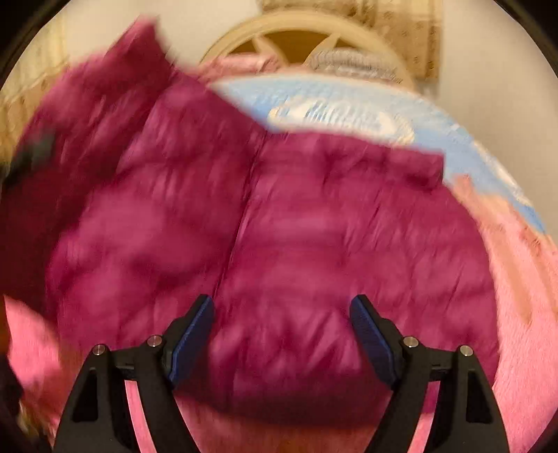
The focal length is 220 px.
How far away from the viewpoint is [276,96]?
0.567 meters

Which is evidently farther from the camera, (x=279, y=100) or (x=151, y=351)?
(x=279, y=100)

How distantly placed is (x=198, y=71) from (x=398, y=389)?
5.174 feet

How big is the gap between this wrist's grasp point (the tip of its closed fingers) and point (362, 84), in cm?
111.3

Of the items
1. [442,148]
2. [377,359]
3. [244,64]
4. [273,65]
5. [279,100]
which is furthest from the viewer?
[273,65]

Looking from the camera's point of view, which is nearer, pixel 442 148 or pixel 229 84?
pixel 442 148

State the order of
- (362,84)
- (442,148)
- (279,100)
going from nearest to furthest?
(442,148)
(279,100)
(362,84)

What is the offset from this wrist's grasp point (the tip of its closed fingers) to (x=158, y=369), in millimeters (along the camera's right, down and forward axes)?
(-44, 8, -74)

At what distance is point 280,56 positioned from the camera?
121.5 cm

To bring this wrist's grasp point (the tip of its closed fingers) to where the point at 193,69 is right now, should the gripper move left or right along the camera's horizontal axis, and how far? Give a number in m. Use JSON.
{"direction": "left", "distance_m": 0.571}

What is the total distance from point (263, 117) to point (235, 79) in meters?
0.824

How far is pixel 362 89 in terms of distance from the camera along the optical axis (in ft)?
2.275

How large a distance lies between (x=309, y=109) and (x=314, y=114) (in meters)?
0.041

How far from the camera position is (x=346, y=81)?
0.821 metres

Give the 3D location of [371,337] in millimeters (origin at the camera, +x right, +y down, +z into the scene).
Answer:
(40, 43, 81)

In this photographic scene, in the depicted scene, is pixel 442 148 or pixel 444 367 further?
pixel 442 148

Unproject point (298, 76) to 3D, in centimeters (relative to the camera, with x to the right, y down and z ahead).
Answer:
(9.2, -85.6, 88.1)

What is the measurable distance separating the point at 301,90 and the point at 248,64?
0.649m

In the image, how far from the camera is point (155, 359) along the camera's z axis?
59mm

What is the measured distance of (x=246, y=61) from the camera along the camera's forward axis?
3.063 ft

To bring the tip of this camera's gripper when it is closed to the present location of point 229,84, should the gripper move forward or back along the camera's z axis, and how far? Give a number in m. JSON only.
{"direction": "forward", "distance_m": 0.691}

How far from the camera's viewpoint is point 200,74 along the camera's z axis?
3.268 feet

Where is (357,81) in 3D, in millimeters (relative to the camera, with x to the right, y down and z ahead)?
(412, -855, 861)

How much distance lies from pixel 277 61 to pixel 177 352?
5.924ft

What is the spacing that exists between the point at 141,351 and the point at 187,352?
0.019 meters

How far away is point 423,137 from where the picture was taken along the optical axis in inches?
14.80

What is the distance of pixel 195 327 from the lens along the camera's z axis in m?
0.084
